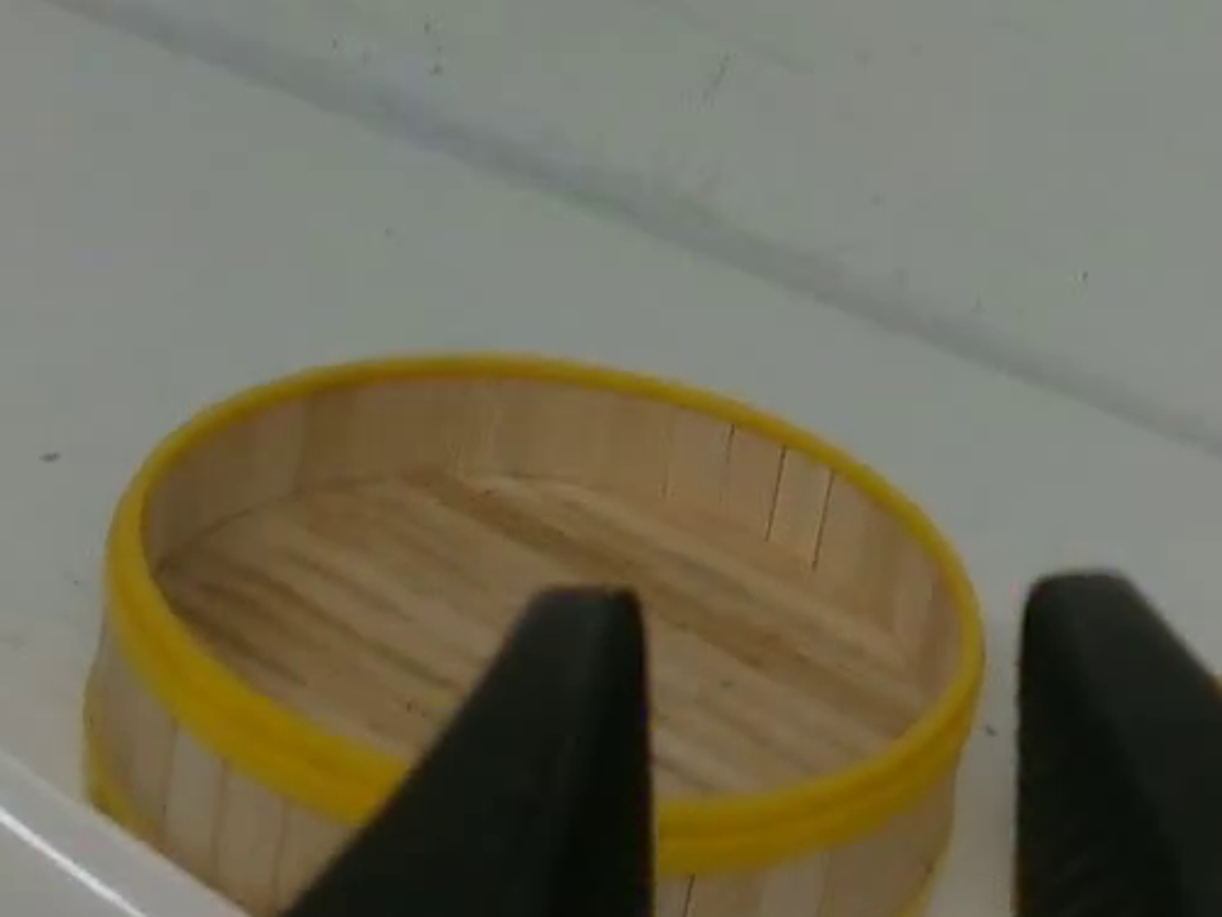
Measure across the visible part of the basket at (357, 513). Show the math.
Real size ≈ 20.6 cm
Edge pixels: (105, 572), (959, 755)
Size in pixels = sqrt((959 - 105)^2 + (755 - 572)^2) = 873 px
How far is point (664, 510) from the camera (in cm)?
66.0
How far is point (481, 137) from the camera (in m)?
1.019
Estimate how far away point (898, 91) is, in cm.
90.3
